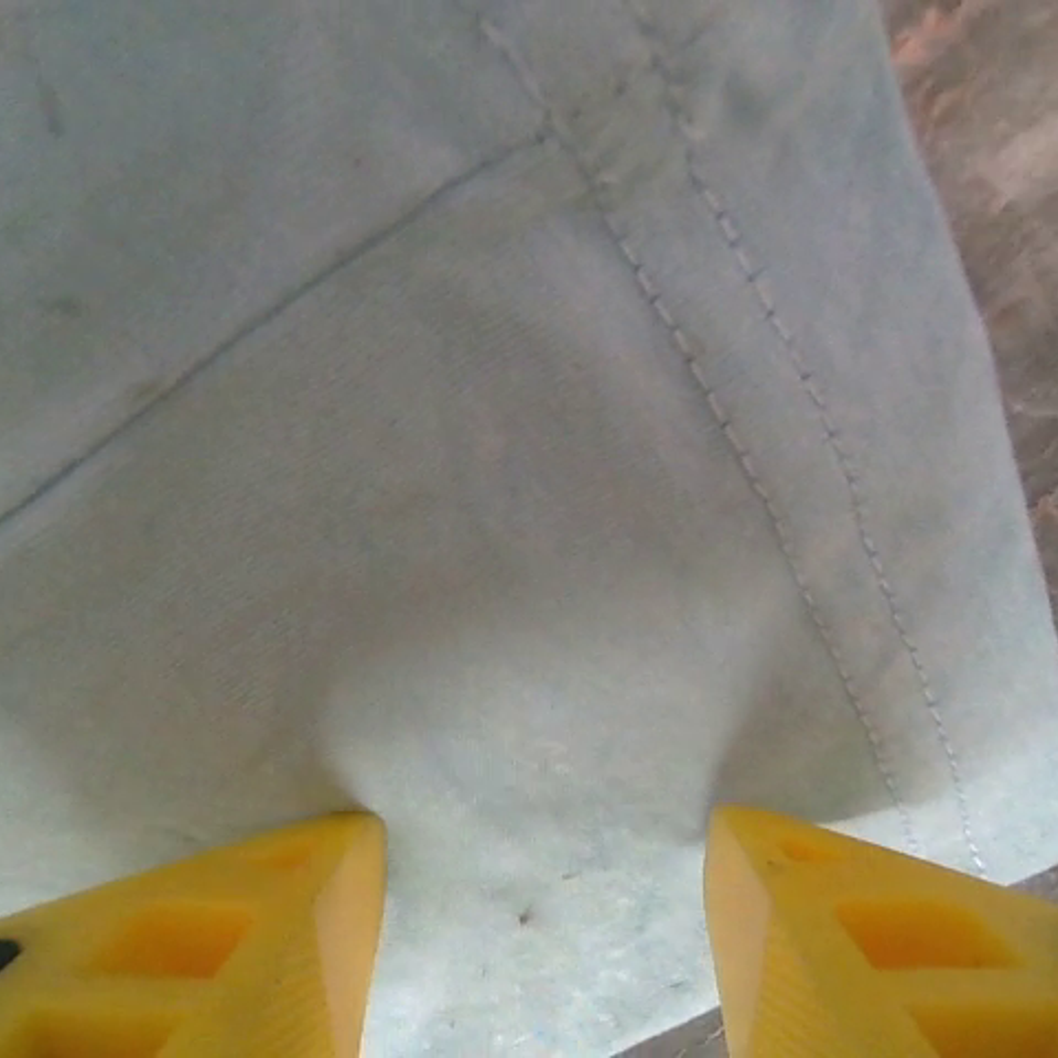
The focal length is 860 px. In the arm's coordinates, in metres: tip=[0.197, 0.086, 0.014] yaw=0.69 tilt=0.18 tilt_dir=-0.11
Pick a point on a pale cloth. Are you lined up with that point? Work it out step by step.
Pale cloth: at (448, 417)
Spot straight below the gripper: (540, 837)
Error right in the picture ≈ -0.008 m
Error up in the picture ≈ 0.050 m
Picture right, in the arm's axes = (cos(yaw), sin(yaw)) = (cos(0.69), sin(0.69)) = (0.771, 0.637)
Picture up, in the arm's axes = (-sin(yaw), cos(yaw)) = (-0.637, 0.771)
Move = error right × picture right + error up × picture up = -0.008 × (0.771, 0.637) + 0.050 × (-0.637, 0.771) = (-0.038, 0.033) m
Goal = tip + move = (0.197, 0.086) + (-0.038, 0.033) = (0.159, 0.119) m
Distance to move = √((-0.038)² + 0.033²) = 0.050 m
Lined up (within 0.02 m)? 0.050 ≥ 0.02, so no
